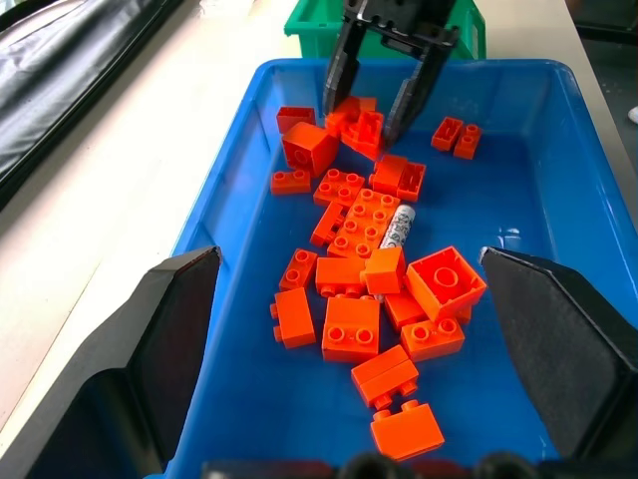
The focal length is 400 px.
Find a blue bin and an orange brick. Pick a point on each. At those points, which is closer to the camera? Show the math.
Blue bin: at (536, 192), depth ≈ 26.9 cm
Orange brick: at (297, 274), depth ≈ 24.0 cm
Compare the depths: 24.0 < 26.9
Answer: orange brick
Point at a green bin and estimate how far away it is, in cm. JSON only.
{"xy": [309, 24], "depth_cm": 30.6}
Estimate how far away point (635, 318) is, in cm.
16.3
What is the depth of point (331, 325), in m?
0.21
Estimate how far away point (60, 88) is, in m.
0.36
